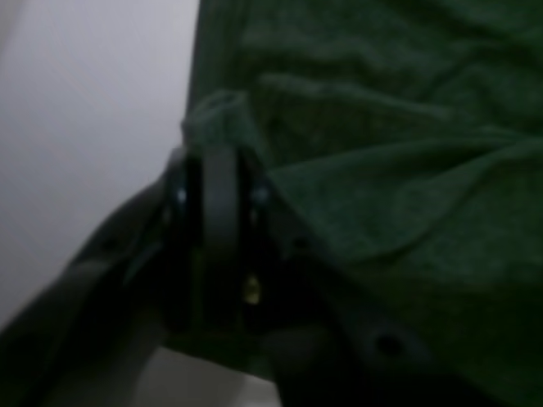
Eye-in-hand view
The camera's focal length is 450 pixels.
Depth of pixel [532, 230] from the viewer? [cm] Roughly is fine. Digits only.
21
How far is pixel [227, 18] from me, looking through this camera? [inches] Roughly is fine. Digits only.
9
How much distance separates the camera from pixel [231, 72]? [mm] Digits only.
224
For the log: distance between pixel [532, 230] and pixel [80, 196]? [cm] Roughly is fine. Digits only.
24
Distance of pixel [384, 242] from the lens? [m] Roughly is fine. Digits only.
0.22
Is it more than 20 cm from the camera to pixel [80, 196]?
yep
